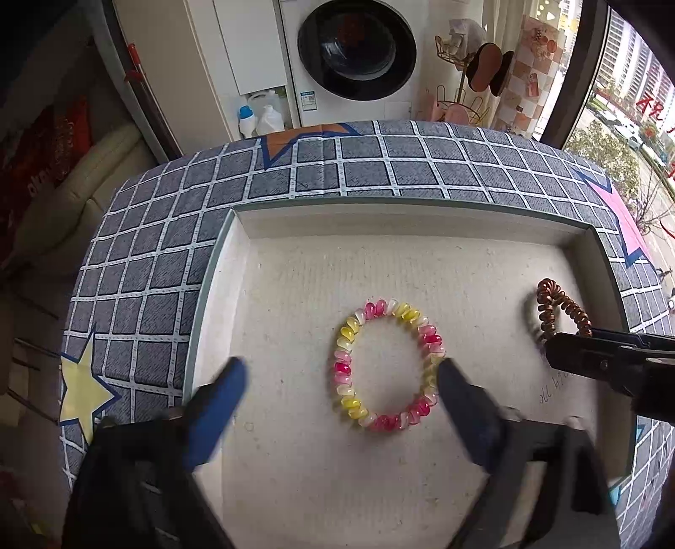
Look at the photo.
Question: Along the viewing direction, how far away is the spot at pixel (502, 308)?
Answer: 14.7 centimeters.

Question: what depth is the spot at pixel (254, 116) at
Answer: 93.1 centimeters.

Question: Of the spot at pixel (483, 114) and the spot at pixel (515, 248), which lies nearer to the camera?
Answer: The spot at pixel (515, 248).

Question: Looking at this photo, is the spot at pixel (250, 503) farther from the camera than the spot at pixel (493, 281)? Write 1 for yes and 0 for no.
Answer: 0

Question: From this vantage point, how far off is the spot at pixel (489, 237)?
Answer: 17.0 centimeters.

